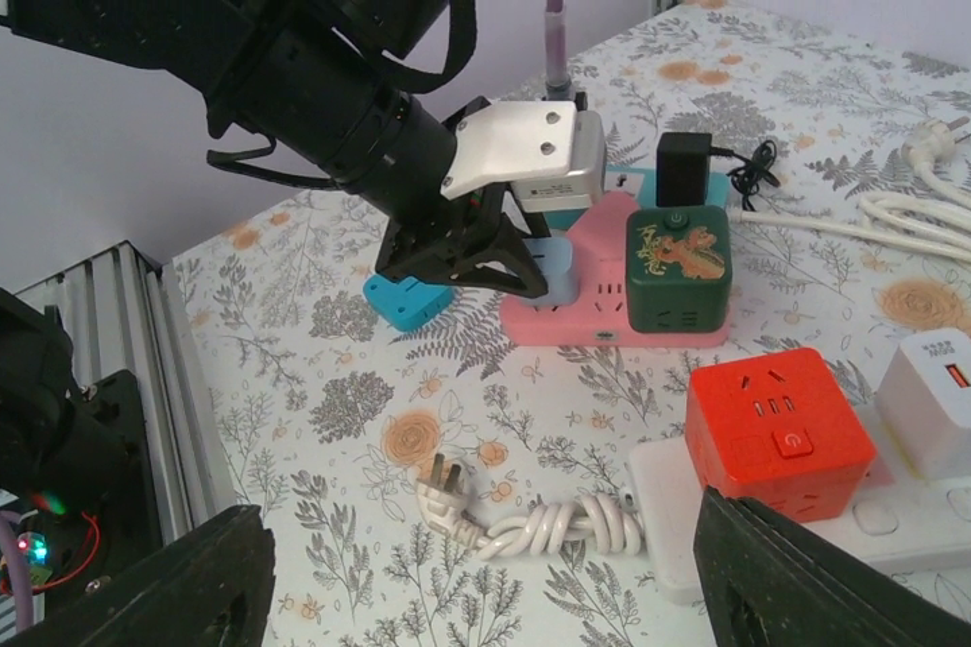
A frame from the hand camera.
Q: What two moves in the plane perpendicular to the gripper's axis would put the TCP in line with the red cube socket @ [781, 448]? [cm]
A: Go 11.7cm to the right and 7.4cm down.
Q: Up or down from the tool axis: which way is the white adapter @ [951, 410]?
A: Move the gripper down.
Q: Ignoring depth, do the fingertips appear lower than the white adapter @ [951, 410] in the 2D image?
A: Yes.
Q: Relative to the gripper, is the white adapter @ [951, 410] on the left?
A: No
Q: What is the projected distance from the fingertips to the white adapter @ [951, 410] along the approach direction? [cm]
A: Roughly 13.7cm ahead of the tips.
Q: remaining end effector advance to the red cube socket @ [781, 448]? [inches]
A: The red cube socket @ [781, 448]: 4.9in.
